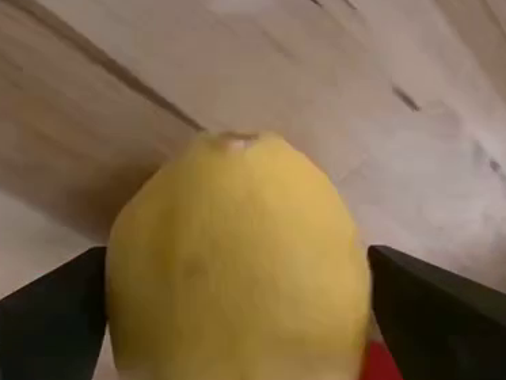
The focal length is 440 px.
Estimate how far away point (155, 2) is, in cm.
9.1
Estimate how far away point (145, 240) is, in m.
0.085
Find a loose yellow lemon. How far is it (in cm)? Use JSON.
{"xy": [236, 282], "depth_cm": 7.8}
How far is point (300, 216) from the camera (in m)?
0.081
